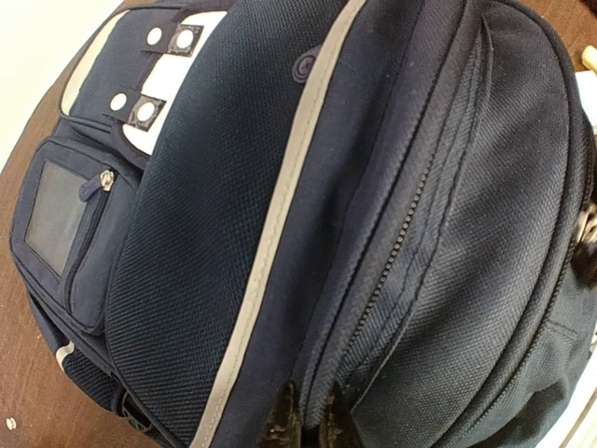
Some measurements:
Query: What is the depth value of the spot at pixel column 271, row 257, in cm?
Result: 10.2 cm.
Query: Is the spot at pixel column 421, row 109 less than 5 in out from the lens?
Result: Yes.
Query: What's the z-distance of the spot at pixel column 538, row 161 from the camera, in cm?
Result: 7.0 cm.
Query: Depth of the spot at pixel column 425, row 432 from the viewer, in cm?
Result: 8.1 cm.
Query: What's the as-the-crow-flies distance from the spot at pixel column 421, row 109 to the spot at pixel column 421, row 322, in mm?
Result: 58 mm.
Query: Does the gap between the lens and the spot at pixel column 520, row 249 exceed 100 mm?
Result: No.
